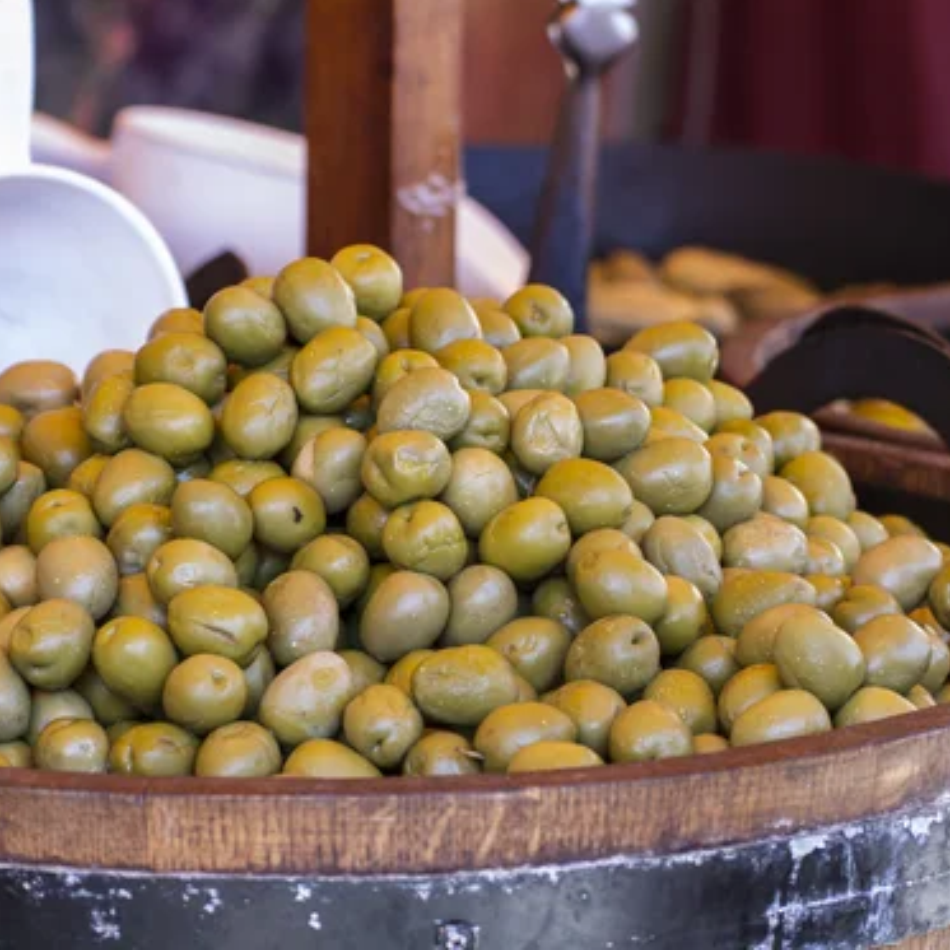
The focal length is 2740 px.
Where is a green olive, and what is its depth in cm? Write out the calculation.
Pixel: (780, 719)
Edge pixels: (732, 729), (826, 709)
Size in pixels = sqrt((826 - 732)^2 + (729 - 709)^2) = 96 px
Real size: about 2.4 cm
Depth = focal length * real size / size in pixels = 2740 * 2.4 / 96 = 68.5 cm
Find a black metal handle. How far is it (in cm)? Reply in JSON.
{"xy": [579, 128], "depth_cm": 102.2}
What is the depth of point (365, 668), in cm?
70.7
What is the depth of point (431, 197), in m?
0.918
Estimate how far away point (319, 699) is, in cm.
68.3
